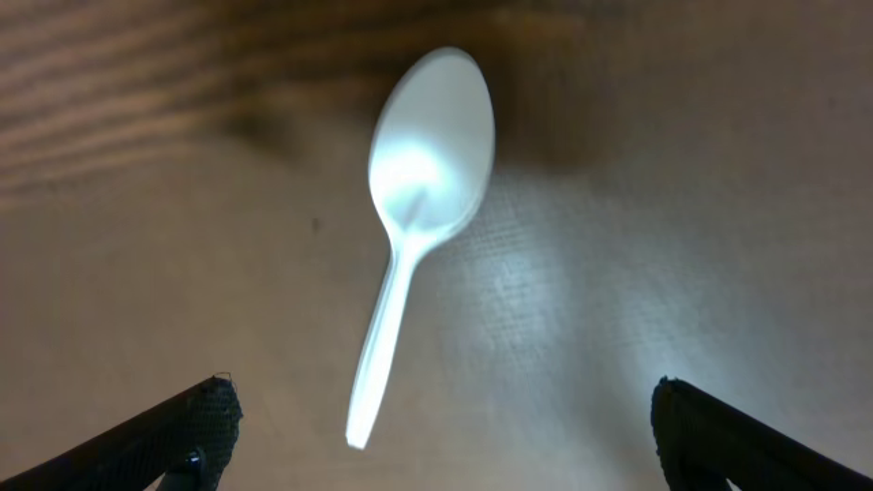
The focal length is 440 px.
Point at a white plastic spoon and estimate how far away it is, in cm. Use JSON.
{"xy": [431, 154], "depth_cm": 14.8}
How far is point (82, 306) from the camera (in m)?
0.192
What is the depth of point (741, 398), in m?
0.170
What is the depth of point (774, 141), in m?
0.136
